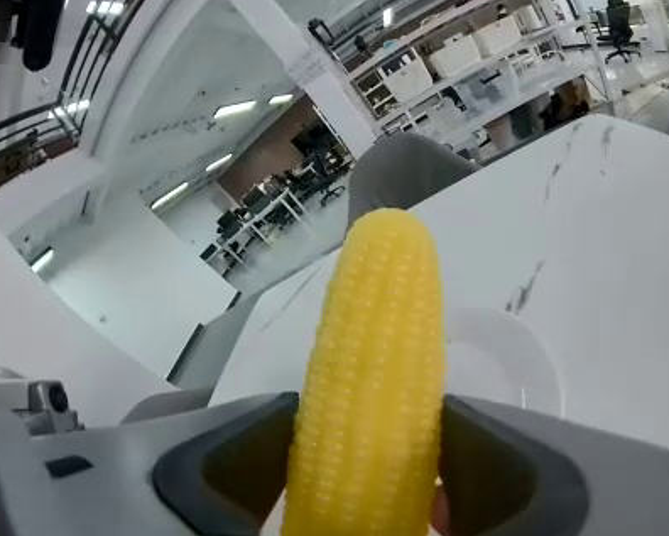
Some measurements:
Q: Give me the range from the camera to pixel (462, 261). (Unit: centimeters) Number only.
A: 24
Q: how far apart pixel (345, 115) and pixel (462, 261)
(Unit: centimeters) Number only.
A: 193
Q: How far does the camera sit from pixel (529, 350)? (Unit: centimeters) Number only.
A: 13
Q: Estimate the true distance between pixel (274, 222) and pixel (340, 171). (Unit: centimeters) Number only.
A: 203
